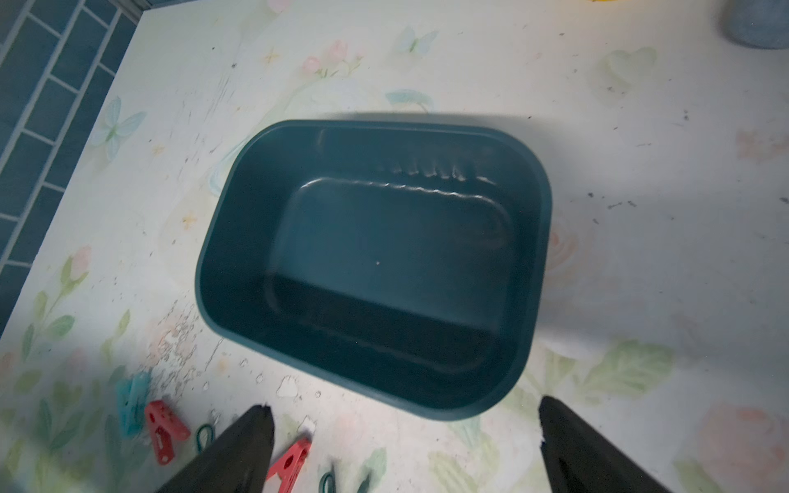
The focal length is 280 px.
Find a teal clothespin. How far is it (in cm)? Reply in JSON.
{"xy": [130, 387], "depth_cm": 29.5}
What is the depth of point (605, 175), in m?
0.213
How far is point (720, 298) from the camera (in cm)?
17.7
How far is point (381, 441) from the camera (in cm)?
21.4
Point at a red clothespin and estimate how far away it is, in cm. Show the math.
Location: (165, 427)
Endpoints: (150, 435), (185, 426)
Size in pixels = √((185 − 150)² + (435 − 426)²) = 36 px
Physical size ≈ 3.6 cm
Distance from the camera = focal length × physical size ÷ size in pixels = 280 × 3.6 ÷ 36 = 28.0 cm
